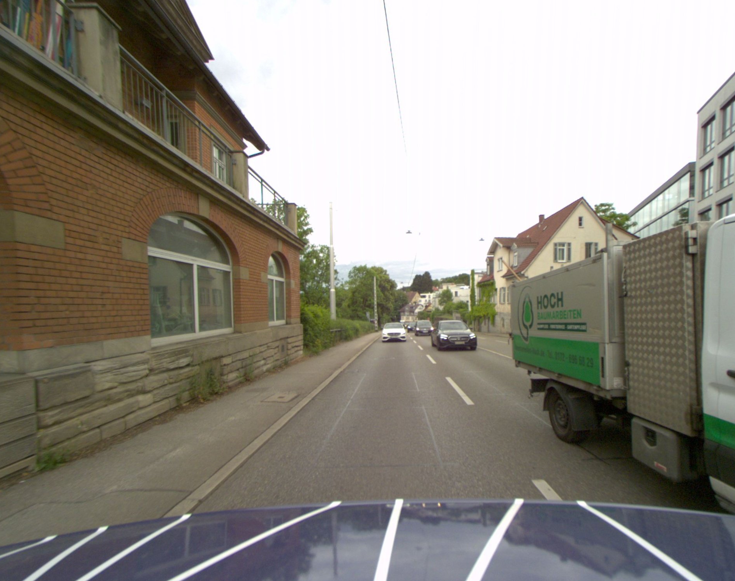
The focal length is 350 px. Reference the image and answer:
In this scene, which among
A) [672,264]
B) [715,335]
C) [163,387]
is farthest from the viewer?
[163,387]

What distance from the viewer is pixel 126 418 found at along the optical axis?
504cm

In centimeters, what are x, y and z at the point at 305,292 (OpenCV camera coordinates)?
(-1007, 59, 6149)

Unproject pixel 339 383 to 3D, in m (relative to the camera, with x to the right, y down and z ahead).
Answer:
(-0.71, 2.51, 9.47)

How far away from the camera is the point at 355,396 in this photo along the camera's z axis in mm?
7731

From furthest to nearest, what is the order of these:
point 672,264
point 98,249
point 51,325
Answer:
point 98,249 > point 51,325 > point 672,264

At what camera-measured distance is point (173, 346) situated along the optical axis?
260 inches

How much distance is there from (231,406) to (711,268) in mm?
7248

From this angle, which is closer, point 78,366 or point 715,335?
point 715,335

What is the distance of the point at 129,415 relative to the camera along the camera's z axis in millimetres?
5109

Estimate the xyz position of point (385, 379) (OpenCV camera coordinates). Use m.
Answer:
(0.55, 2.50, 9.76)

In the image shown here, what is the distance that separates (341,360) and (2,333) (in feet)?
36.6

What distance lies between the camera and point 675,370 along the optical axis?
6.21ft

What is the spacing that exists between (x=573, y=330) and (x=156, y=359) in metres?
6.04

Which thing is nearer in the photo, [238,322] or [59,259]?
[59,259]

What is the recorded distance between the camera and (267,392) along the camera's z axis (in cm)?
815

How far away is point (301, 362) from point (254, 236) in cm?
535

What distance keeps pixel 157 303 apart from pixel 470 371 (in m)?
8.22

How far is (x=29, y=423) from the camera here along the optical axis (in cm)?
378

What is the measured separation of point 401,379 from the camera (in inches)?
384

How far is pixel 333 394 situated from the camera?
799 cm

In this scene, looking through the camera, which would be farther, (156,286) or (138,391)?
(156,286)

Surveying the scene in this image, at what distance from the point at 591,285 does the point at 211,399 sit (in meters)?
6.78
